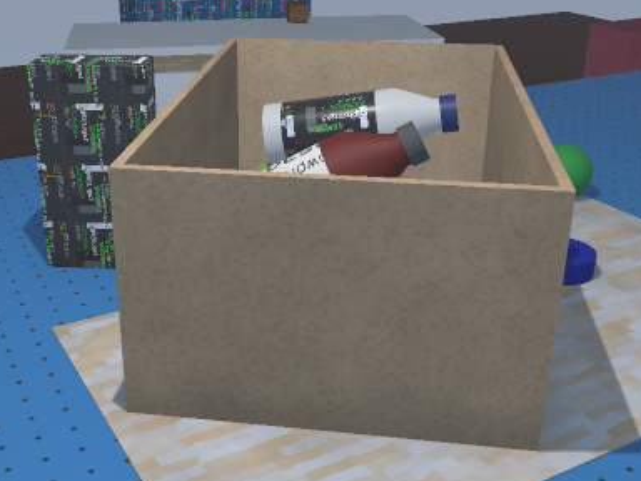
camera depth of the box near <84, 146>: 0.693 m
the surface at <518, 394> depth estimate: 0.519 m
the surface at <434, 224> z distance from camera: 0.478 m
